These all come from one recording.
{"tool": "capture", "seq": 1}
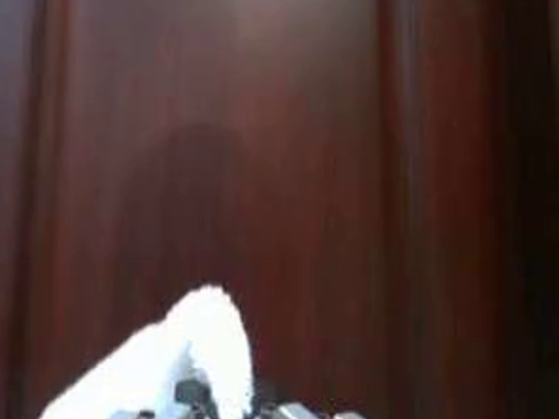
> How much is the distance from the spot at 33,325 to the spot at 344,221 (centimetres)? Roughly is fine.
From the spot at 33,325 to the spot at 344,221 it is 22 centimetres.
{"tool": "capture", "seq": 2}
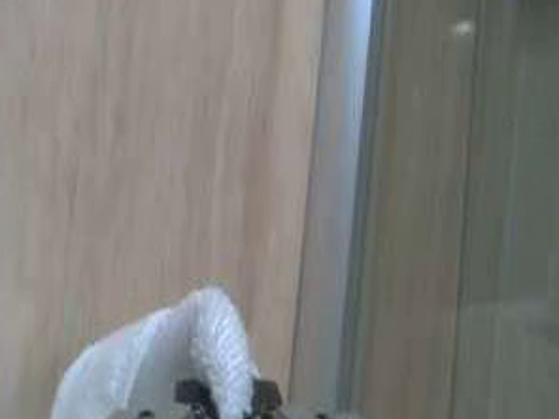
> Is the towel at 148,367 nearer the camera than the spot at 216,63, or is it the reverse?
Between the spot at 216,63 and the towel at 148,367, the nearer to the camera turns out to be the towel at 148,367.
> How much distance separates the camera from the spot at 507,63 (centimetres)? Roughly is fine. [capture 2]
As far as I can tell, the spot at 507,63 is 46 centimetres from the camera.
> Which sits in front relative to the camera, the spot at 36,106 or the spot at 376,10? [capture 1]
Of the spot at 36,106 and the spot at 376,10, the camera is closer to the spot at 36,106.
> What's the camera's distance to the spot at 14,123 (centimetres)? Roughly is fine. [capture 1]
The z-distance from the camera to the spot at 14,123 is 41 centimetres.
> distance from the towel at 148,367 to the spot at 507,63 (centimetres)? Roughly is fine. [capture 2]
The straight-line distance between the towel at 148,367 and the spot at 507,63 is 35 centimetres.
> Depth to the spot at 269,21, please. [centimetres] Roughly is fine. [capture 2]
The camera's distance to the spot at 269,21 comes out to 41 centimetres.
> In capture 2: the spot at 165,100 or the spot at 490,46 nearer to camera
Measured from the camera, the closer of the spot at 165,100 and the spot at 490,46 is the spot at 165,100.
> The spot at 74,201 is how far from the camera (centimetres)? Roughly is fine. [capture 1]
The spot at 74,201 has a depth from the camera of 42 centimetres.
